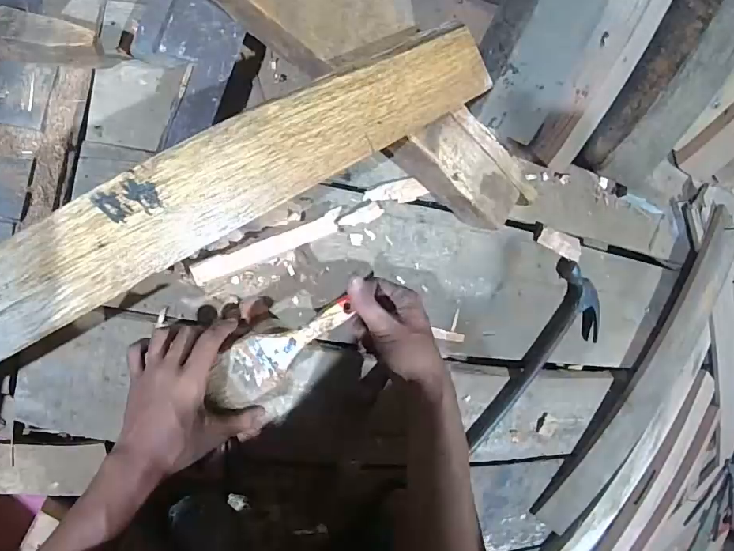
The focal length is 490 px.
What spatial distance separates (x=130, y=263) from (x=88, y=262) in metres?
0.033

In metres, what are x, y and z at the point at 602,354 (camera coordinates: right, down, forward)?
(0.401, 0.133, 0.739)

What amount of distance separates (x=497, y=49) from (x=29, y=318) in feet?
1.805

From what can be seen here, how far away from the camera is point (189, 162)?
357mm

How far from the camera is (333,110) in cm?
40.9

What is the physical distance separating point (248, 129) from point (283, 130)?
1.17 inches

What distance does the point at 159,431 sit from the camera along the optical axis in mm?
387

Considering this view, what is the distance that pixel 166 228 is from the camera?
1.174 ft

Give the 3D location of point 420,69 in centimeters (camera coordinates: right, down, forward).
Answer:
(6.0, -19.5, 44.4)

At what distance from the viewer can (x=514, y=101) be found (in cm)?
51.5

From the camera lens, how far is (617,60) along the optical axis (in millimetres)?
482

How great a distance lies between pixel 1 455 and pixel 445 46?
681 millimetres

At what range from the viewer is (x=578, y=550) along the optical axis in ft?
2.368

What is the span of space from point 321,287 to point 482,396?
278 millimetres

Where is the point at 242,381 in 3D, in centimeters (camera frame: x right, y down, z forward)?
(-11.9, 10.6, 46.0)

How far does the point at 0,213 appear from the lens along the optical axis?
42.1 centimetres

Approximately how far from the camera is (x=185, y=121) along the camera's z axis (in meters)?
0.449
